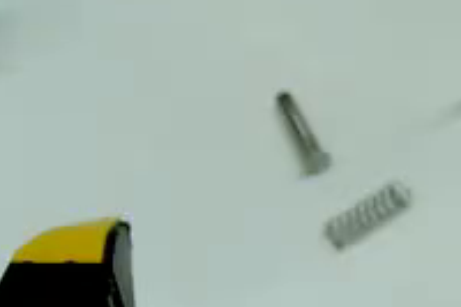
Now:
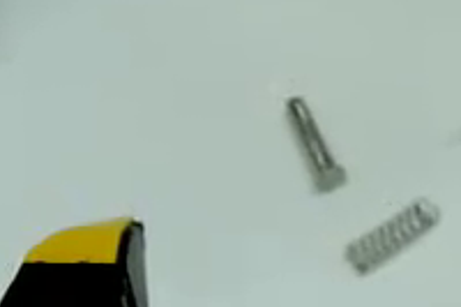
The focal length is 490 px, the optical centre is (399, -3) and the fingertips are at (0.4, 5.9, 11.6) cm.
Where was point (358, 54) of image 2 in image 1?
[341, 53]
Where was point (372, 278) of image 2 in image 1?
[348, 255]
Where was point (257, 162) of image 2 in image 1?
[247, 151]
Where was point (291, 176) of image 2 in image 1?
[279, 162]
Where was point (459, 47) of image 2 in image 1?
[436, 46]
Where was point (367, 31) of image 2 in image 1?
[350, 32]
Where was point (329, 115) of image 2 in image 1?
[315, 107]
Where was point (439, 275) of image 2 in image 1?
[414, 255]
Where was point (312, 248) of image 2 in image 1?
[296, 227]
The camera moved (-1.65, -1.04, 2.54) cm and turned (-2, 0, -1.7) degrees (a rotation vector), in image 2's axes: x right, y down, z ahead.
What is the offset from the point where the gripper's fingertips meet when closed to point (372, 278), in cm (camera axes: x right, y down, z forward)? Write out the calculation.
In image 1: (348, 255)
Lens distortion: too large to triangulate
Estimated depth ≈ 20.9 cm
Right of the camera ≈ -1.3 cm
Down from the camera ≈ 13.5 cm
Offset = (right, down, depth) − fingertips = (-1.3, 13.5, 20.9) − (0.4, 5.9, 11.6) = (-1.7, 7.6, 9.3) cm
If I closed now, would that point be between the fingertips? no
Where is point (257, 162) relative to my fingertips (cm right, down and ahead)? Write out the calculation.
In image 1: (247, 151)
Lens distortion: large, but it has little effect on this depth
Corrected for the turn = (247, 151) rotated by (2, 0, 1.7) degrees = (244, 128)
Parallax in y = 128 − 162 = -34 px
Pixels from centre = 128 − (-3) = 131 px
Depth = (focal length × move down − pixels from centre × move ahead) / parallax = (490 × (-1.04) − 131 × 2.54) / (-34) = (-509.6 − 332.74) / (-34) = -842.34 / (-34) = 24.8 cm
Right of the camera ≈ -7.8 cm
Down from the camera ≈ 9.0 cm
Offset = (right, down, depth) − fingertips = (-7.8, 9.0, 24.8) − (0.4, 5.9, 11.6) = (-8.2, 3.1, 13.2) cm
If I closed now, would that point be between the fingertips? no
